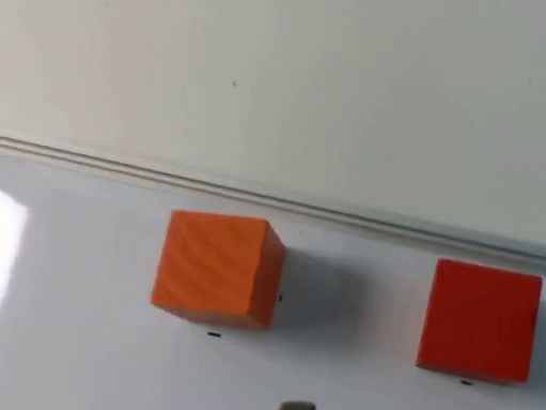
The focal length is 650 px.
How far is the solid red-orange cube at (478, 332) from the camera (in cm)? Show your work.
Physical size ≈ 5.0 cm
Edges: (470, 376), (491, 267)
Size in the image = √((491 − 470)² + (376 − 267)²) = 111 px
Depth = focal length × physical size ÷ size in the image = 650 × 5.0 ÷ 111 = 29.3 cm
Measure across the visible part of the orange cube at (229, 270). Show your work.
Physical size ≈ 6.4 cm
Edges: (162, 257), (279, 280)
Size in the image = √((279 − 162)² + (280 − 257)²) = 119 px
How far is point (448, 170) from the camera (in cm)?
36.8
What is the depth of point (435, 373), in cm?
33.8
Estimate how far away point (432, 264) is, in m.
0.352
